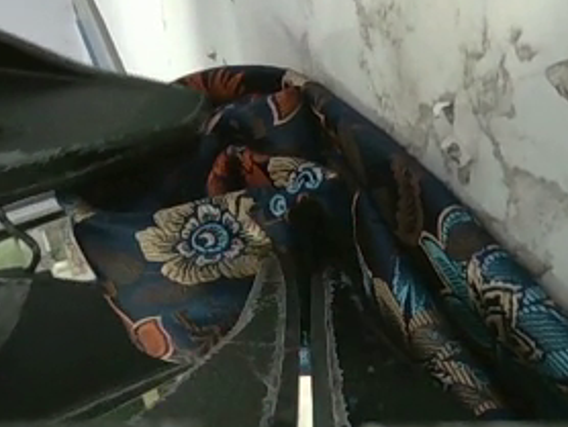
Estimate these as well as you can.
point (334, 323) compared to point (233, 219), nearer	point (334, 323)
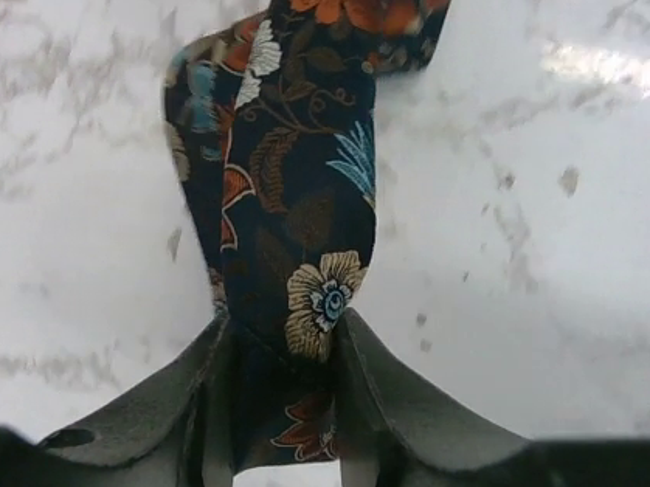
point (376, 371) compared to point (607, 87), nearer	point (376, 371)
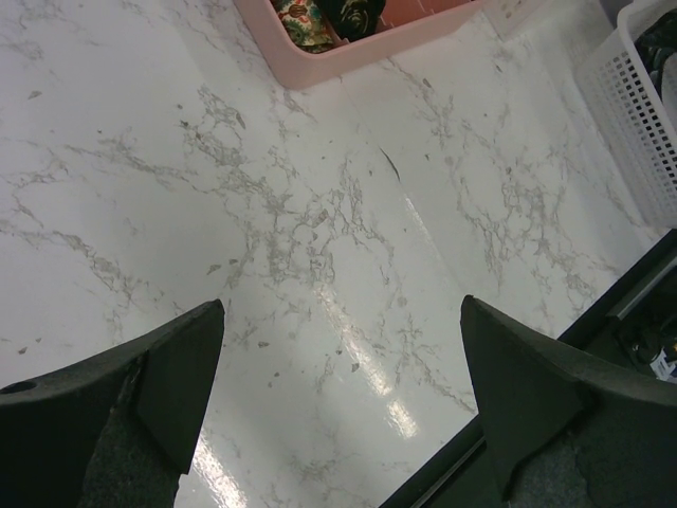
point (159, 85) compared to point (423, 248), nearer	point (159, 85)
